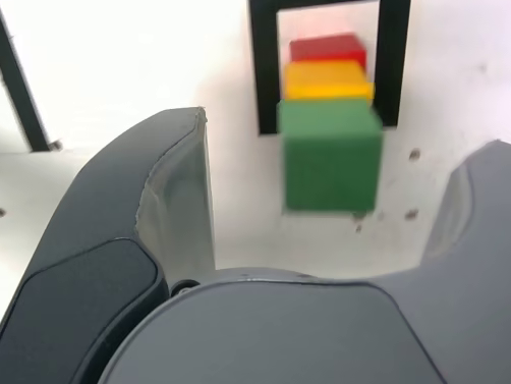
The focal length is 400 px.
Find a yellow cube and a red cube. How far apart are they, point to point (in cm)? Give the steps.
Yellow cube: pixel (338, 78), depth ≈ 20.0 cm
Red cube: pixel (344, 46), depth ≈ 23.0 cm
Offset in the image plane ≈ 2.8 cm
Depth offset = 23.0 − 20.0 = 3.0 cm
Total distance = √(offset in the image plane² + depth offset²) = √(2.8² + 3.0²) = 4.1 cm
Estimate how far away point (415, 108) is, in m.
0.27
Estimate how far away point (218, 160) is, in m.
0.31
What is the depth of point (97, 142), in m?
0.32
